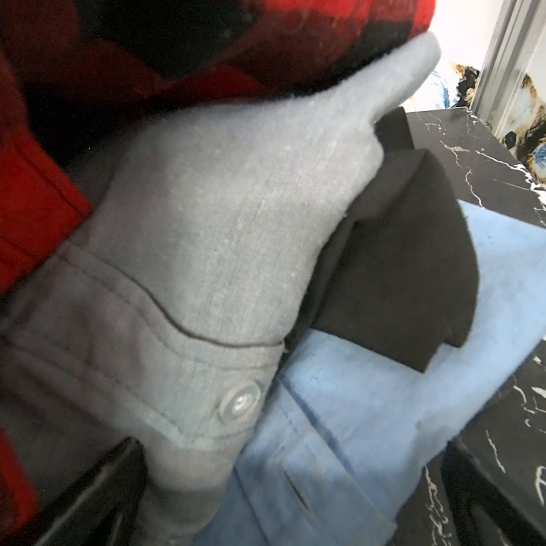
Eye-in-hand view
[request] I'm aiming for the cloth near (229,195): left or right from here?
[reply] Left
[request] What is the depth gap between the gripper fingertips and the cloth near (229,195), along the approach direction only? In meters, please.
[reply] 0.017 meters
